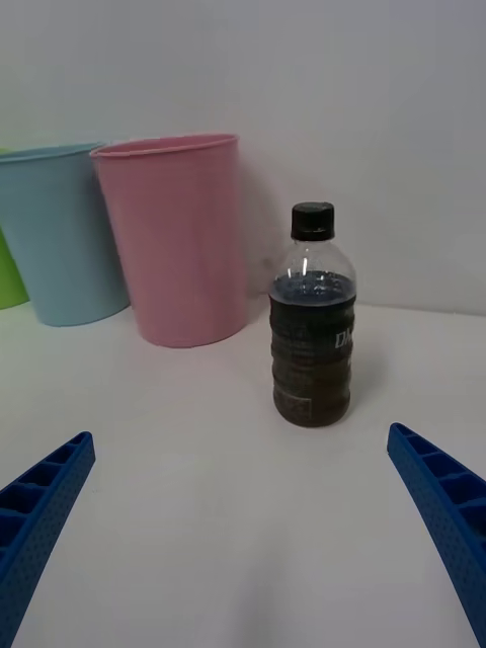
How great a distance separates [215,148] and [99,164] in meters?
0.12

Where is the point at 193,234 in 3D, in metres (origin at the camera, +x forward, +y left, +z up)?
(0.415, 0.047, 0.096)

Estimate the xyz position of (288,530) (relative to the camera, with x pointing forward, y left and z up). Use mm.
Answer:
(263, -33, -135)

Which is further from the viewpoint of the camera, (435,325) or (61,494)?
(435,325)

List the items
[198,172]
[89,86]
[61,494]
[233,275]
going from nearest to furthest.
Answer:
[61,494], [198,172], [233,275], [89,86]

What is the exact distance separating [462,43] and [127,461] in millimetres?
495

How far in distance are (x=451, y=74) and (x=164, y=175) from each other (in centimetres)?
30.4

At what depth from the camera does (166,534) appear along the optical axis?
267 mm

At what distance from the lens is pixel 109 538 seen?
268 millimetres

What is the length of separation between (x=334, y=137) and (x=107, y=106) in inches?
12.29

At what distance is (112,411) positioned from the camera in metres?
0.39

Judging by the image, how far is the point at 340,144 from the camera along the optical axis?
0.46 meters

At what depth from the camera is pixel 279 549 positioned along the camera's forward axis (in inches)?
9.90

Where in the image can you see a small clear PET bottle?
(311,324)

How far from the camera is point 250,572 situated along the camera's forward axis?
9.46 inches

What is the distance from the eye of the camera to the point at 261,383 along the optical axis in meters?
0.41

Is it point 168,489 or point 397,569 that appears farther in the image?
point 168,489

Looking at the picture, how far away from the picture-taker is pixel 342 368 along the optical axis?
0.32 meters

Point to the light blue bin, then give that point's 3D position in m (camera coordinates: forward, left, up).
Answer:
[59, 233], at (0.492, 0.223, 0.117)

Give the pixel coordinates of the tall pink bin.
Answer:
[174,239]
